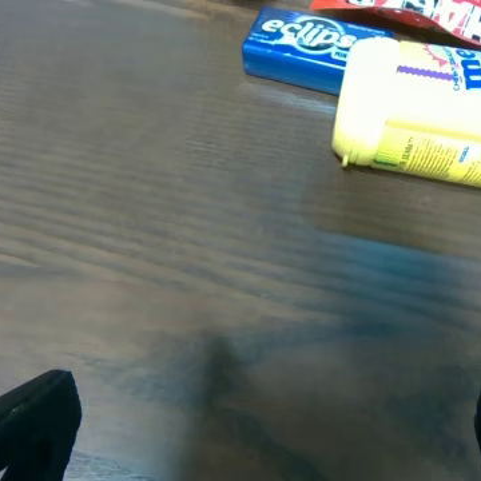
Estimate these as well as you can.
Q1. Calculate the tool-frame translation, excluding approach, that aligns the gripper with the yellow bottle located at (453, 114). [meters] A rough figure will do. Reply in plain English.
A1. The alignment correction needed for the yellow bottle located at (453, 114) in the gripper's own frame is 0.07m right and 0.04m up.

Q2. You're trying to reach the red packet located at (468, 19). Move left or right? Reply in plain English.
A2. Horizontally, the red packet located at (468, 19) is offset from the gripper to the right.

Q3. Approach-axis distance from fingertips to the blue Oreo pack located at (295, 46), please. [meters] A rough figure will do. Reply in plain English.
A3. The approach depth from the fingertips to the blue Oreo pack located at (295, 46) is about 0.18m.

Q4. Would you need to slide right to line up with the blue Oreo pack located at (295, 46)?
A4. Yep.

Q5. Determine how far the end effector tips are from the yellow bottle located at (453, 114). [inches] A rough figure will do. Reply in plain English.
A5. From the end effector fingertips to the yellow bottle located at (453, 114) it is 5in.

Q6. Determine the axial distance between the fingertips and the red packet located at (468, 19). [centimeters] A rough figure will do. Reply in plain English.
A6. To be level with the red packet located at (468, 19), the gripper must still advance 21cm.

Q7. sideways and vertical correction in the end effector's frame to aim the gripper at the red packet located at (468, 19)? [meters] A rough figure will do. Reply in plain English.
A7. The sideways and vertical offset from the gripper's axis to the red packet located at (468, 19) is 0.11m right and 0.08m up.

